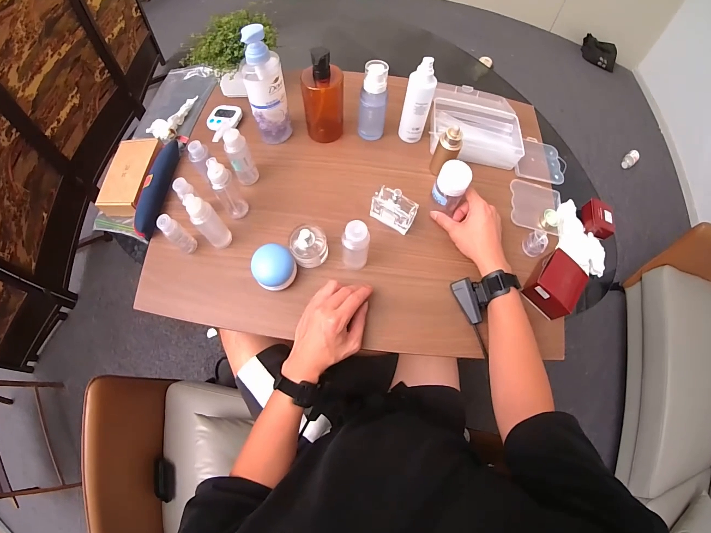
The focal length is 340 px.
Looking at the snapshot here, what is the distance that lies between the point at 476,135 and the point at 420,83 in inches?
6.84

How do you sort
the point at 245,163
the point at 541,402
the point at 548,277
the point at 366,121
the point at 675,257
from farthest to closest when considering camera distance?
the point at 675,257 > the point at 366,121 > the point at 245,163 > the point at 548,277 > the point at 541,402

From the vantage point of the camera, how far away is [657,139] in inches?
63.02

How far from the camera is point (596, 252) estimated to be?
546 mm

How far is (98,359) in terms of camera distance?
104.3 centimetres

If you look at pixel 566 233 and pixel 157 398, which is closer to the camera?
pixel 566 233

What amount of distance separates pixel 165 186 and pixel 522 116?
2.508 feet

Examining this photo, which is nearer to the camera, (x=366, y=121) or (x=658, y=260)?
(x=366, y=121)

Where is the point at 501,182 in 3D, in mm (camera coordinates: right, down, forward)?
(278, -162, 588)

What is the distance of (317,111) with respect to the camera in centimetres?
55.0

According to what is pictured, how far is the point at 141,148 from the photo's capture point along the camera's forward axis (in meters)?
0.557

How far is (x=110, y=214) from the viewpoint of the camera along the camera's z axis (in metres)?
0.578

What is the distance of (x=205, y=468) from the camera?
529 mm

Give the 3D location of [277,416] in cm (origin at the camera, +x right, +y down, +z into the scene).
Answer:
(-10.4, 19.8, 40.6)

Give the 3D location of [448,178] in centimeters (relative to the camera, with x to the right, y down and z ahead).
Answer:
(13.8, -13.1, 47.5)

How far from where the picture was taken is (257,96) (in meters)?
0.474

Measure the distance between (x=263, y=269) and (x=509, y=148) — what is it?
485 millimetres

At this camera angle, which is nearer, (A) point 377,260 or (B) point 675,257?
(A) point 377,260

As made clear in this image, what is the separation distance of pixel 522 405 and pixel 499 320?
0.126 meters

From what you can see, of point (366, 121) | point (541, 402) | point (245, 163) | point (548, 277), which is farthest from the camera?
point (366, 121)

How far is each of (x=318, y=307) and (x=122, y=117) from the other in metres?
1.620

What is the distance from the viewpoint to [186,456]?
24.90 inches

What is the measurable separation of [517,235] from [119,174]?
2.550ft
